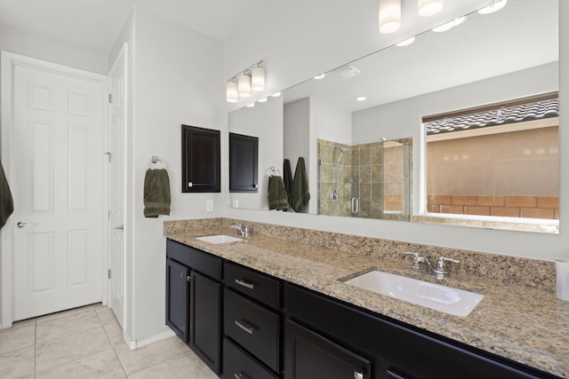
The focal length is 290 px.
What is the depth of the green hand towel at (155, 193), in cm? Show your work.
Opposite edges: (156, 168), (156, 217)
Actual span ≈ 38.5 cm
Span in the image = 217 - 168 = 49 px
Depth = focal length × actual span / span in the image = 290 × 38.5 / 49 = 227.9 cm
